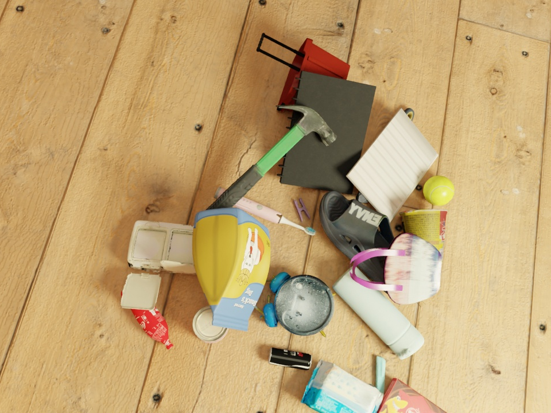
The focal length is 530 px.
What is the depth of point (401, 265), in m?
0.970
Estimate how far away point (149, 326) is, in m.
0.975
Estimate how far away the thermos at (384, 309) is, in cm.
105.1
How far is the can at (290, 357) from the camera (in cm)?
101.8
